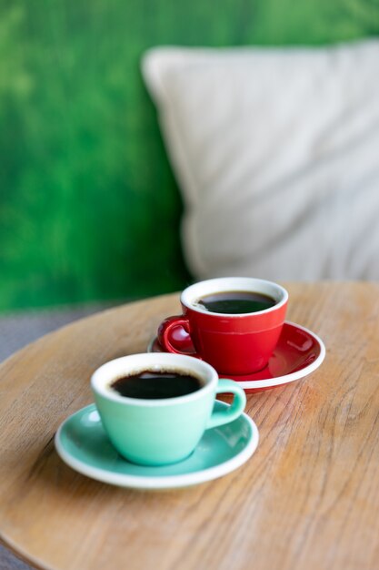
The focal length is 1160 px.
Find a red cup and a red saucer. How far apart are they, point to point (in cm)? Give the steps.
Red cup: at (226, 329), depth ≈ 92.2 cm
Red saucer: at (280, 363), depth ≈ 97.5 cm
Difference in the image plane ≈ 5.6 cm
Depth difference = 97.5 - 92.2 = 5.3 cm
Straight-line distance = √(difference in the image plane² + depth difference²) = √(5.6² + 5.3²) = 7.7 cm
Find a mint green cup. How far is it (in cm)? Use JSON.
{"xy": [162, 415], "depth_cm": 77.4}
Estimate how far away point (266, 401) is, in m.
0.935
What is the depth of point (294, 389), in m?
0.958
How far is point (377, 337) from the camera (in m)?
1.078
